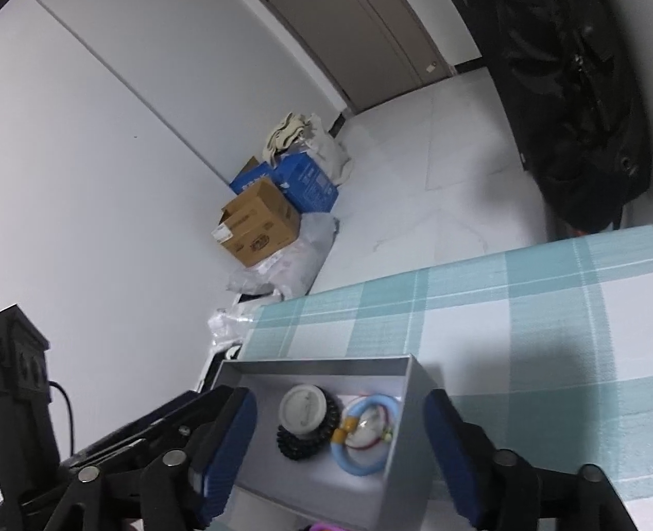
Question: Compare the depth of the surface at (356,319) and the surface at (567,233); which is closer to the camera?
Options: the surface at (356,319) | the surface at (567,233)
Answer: the surface at (356,319)

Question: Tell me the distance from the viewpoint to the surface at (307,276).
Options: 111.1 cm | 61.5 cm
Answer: 111.1 cm

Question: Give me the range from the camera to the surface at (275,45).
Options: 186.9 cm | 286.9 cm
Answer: 186.9 cm

